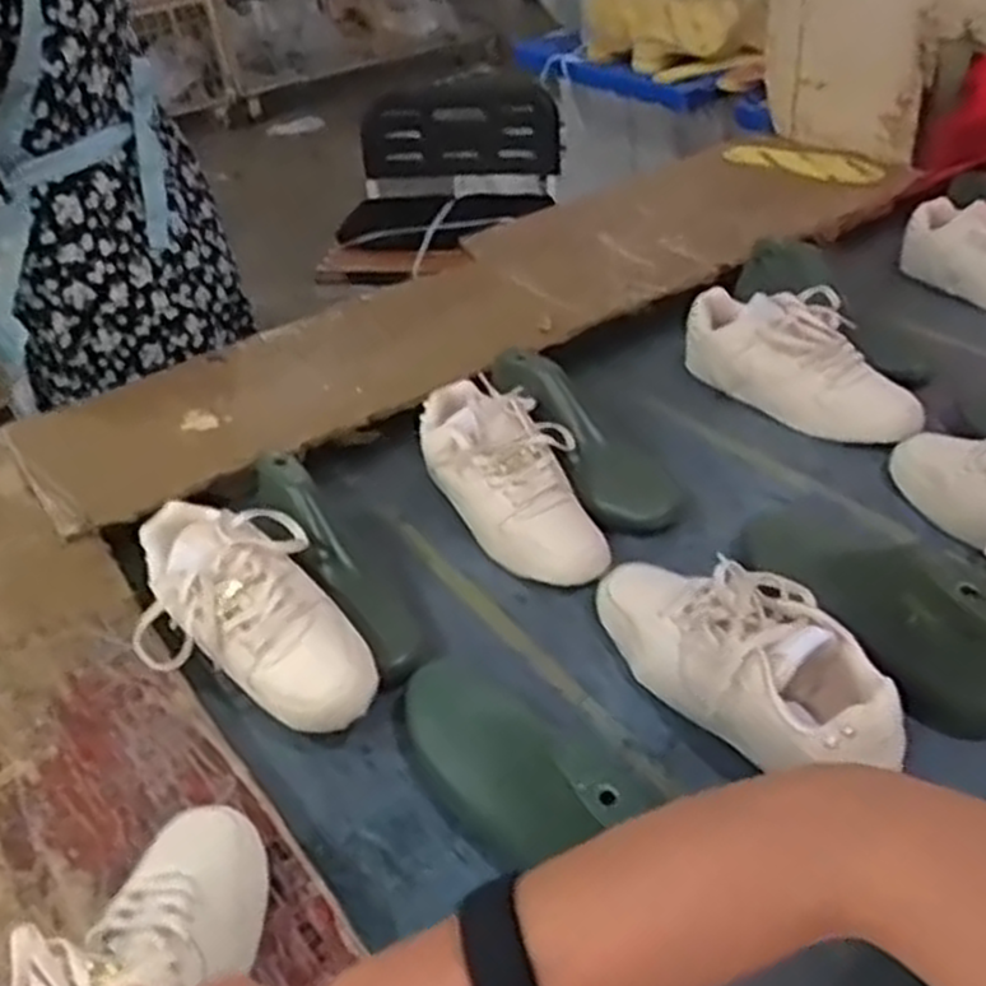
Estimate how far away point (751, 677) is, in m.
0.71
